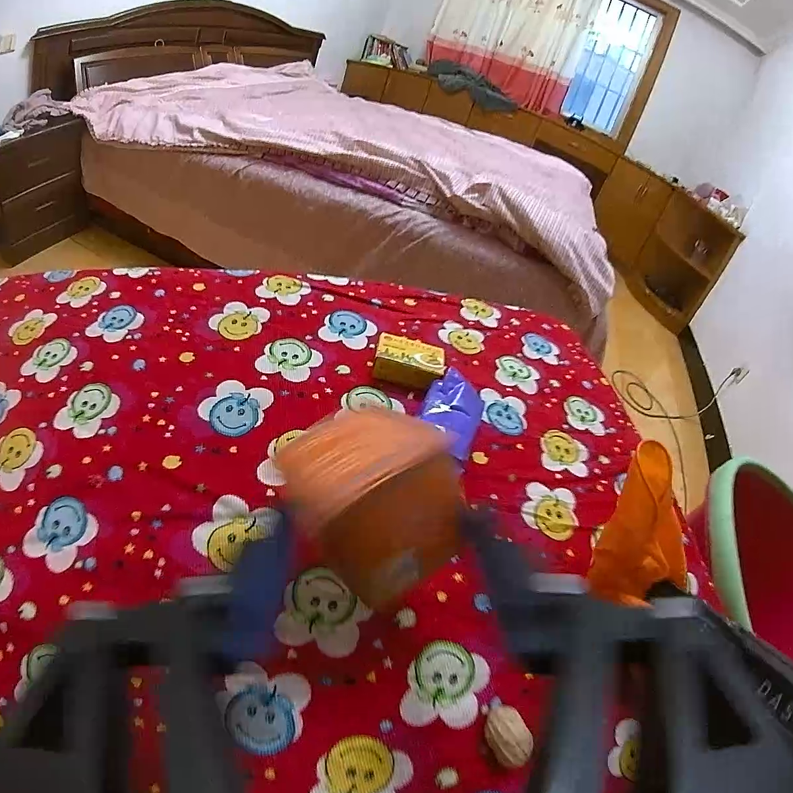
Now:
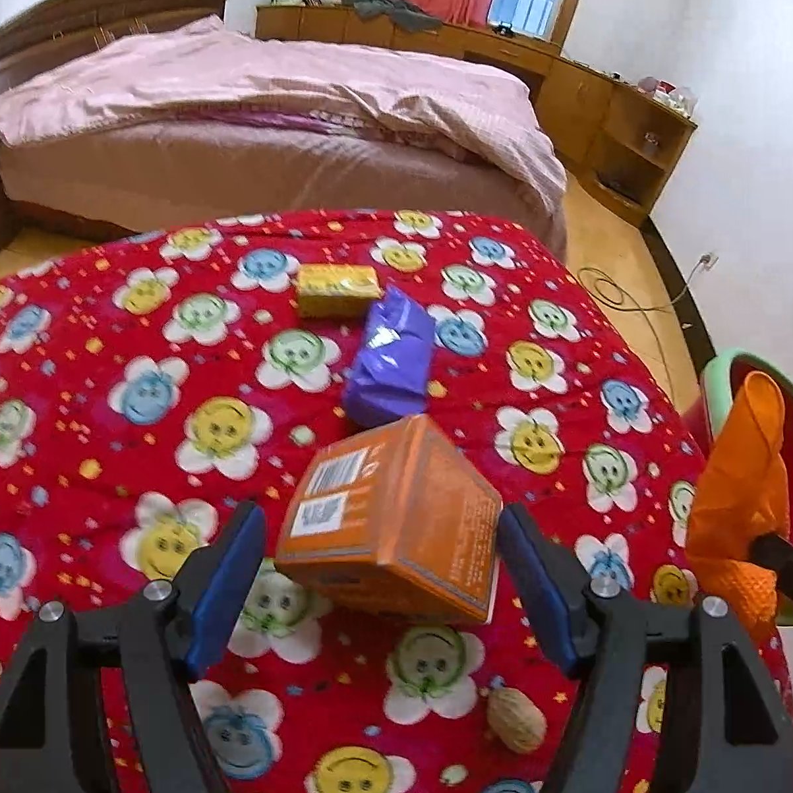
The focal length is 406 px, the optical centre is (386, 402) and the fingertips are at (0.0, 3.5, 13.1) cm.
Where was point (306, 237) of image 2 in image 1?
[385, 307]
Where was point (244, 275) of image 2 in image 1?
[329, 330]
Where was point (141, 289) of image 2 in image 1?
[235, 319]
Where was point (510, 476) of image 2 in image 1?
[530, 538]
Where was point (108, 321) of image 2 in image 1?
[202, 339]
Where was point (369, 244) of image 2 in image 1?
[437, 324]
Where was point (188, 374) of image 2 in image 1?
[273, 402]
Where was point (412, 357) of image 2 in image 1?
[458, 429]
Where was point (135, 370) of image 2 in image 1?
[224, 388]
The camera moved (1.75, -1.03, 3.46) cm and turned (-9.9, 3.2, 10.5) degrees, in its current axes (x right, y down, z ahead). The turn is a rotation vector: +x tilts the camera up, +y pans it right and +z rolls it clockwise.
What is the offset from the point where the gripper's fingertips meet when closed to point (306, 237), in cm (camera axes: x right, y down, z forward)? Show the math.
In image 1: (385, 307)
Lens distortion: too large to triangulate
Depth ≈ 25.0 cm
Right of the camera ≈ -5.3 cm
Down from the camera ≈ -11.0 cm
Offset = (right, down, depth) - fingertips = (-5.3, -11.0, 25.0) - (0.0, 3.5, 13.1) = (-5.3, -14.5, 11.9) cm
Between the fingers? no
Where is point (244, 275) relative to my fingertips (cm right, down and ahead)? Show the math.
In image 1: (329, 330)
Lens distortion: too large to triangulate
Depth ≈ 21.9 cm
Right of the camera ≈ -8.3 cm
Down from the camera ≈ -7.4 cm
Offset = (right, down, depth) - fingertips = (-8.3, -7.4, 21.9) - (0.0, 3.5, 13.1) = (-8.3, -10.9, 8.8) cm
Between the fingers? no
